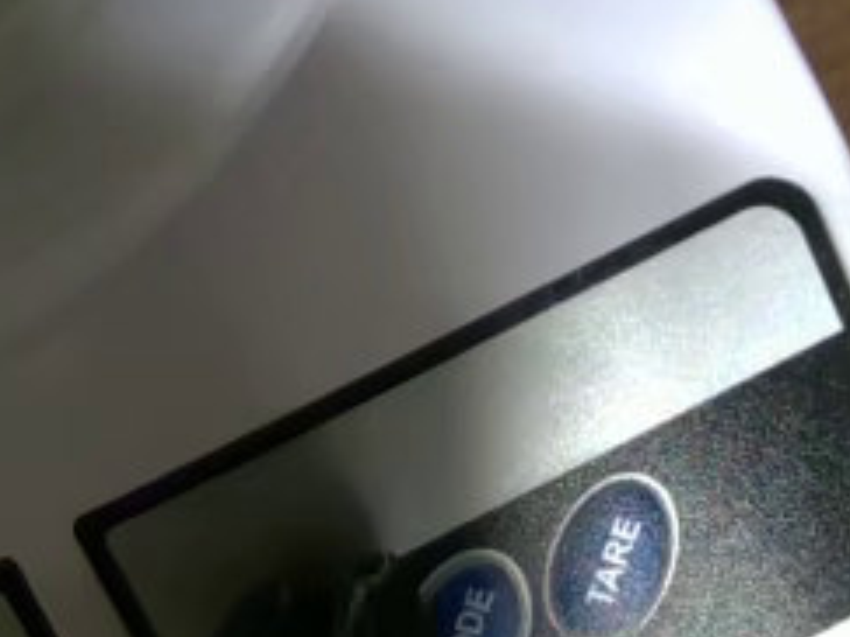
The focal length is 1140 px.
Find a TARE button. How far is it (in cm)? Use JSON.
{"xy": [610, 579], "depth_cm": 9.9}
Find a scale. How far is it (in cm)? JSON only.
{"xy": [508, 341], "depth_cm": 9.6}
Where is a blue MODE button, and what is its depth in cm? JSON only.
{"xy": [477, 586], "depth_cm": 9.8}
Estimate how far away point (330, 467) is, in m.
0.10
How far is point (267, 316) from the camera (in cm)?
9.5
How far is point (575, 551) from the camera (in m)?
0.10
